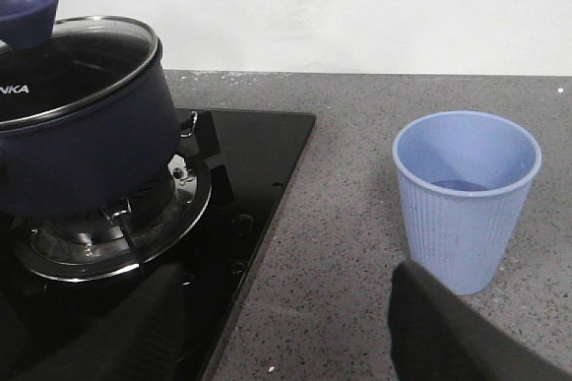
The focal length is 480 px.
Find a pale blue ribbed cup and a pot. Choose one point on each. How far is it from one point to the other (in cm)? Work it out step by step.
Pale blue ribbed cup: at (469, 164), depth ≈ 32.9 cm
Pot: at (77, 123), depth ≈ 30.9 cm
Gap across the image ≈ 25.7 cm
Depth gap = 32.9 − 30.9 = 2.0 cm
Straight-line distance = √(gap across the image² + depth gap²) = √(25.7² + 2.0²) = 25.8 cm
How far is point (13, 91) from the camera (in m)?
0.31
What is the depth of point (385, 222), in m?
0.40
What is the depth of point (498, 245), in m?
0.30
